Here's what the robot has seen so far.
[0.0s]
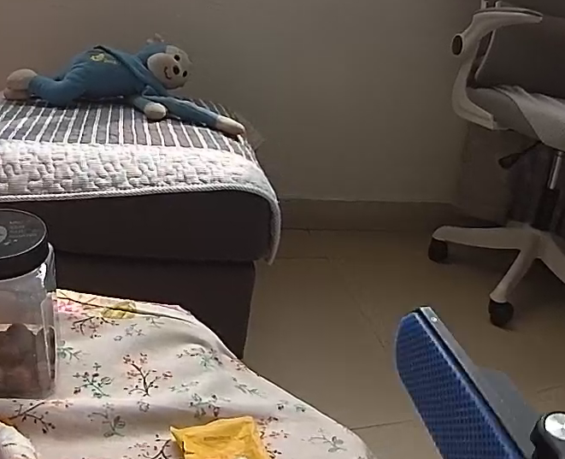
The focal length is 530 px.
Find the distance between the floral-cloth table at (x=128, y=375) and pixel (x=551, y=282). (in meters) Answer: It's about 1.28m.
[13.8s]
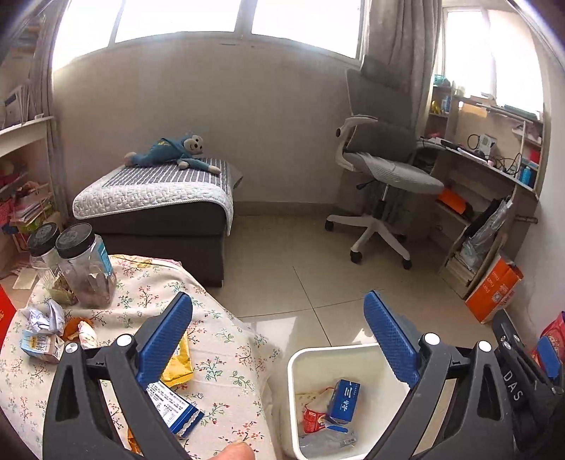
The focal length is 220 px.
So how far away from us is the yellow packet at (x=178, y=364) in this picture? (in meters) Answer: 0.27m or so.
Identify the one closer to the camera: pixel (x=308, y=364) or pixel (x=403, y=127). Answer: Pixel (x=308, y=364) is closer to the camera.
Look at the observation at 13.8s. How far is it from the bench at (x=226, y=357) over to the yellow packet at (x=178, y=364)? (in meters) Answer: Straight line: 0.08m.
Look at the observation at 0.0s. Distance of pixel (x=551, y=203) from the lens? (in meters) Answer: I'd estimate 1.28m.
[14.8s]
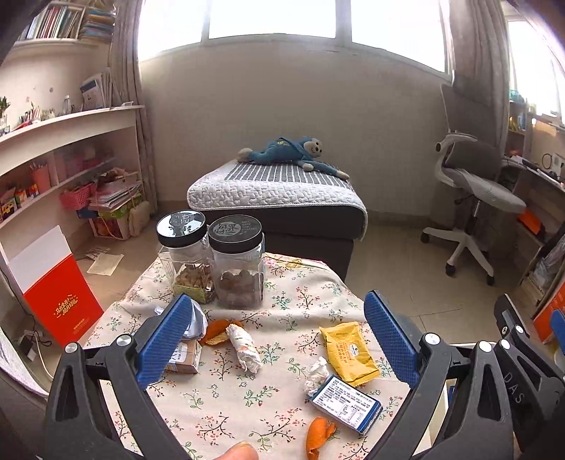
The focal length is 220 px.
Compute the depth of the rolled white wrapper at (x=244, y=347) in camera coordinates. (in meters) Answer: Looks like 0.30m.
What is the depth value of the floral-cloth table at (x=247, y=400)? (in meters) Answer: Maybe 0.25m.
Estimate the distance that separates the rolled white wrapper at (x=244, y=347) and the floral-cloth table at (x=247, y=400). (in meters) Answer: Roughly 0.08m.
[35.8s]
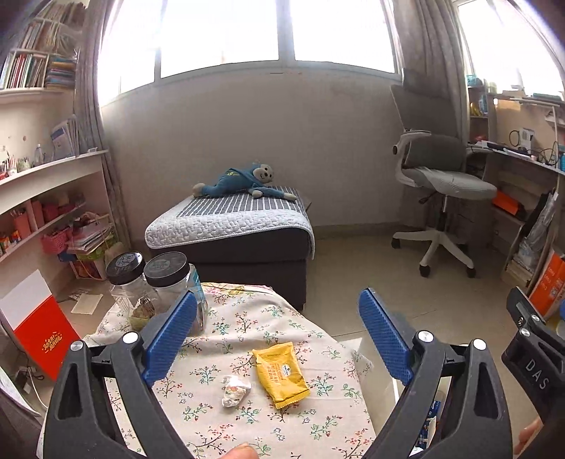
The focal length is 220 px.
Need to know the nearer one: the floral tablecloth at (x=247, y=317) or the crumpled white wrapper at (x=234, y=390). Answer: Going with the crumpled white wrapper.
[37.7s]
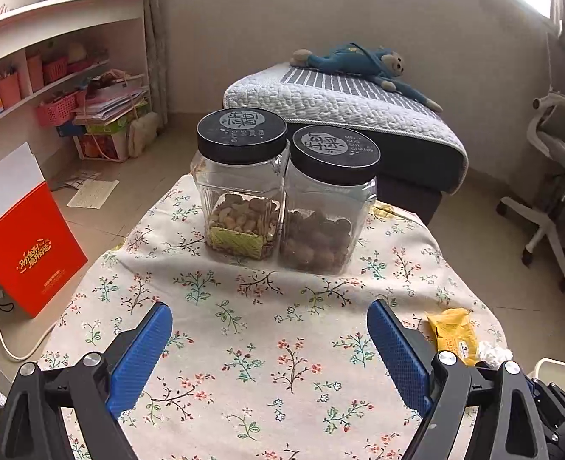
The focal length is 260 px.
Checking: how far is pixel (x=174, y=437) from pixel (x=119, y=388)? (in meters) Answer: It comes to 0.19m.
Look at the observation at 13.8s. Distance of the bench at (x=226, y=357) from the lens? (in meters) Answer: 0.31m from the camera.
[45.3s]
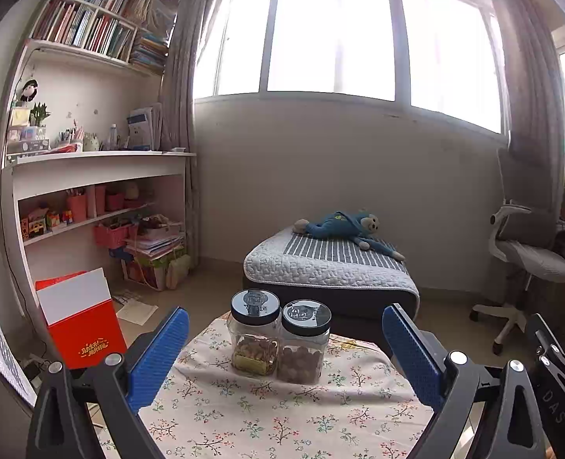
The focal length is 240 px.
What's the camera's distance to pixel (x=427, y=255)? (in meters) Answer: The depth is 1.18m.
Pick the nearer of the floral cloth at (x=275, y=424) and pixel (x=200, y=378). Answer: The floral cloth at (x=275, y=424), it seems.
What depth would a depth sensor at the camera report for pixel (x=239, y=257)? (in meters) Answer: That's 1.44m.
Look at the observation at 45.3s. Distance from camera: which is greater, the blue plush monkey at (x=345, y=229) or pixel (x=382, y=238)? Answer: I'd go with pixel (x=382, y=238).
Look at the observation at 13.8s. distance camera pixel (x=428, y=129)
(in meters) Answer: About 1.24m from the camera.
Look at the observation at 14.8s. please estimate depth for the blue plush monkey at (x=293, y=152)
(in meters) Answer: The depth is 0.86m.
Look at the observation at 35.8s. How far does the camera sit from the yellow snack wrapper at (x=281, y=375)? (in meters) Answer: The yellow snack wrapper at (x=281, y=375) sits about 0.30m away.
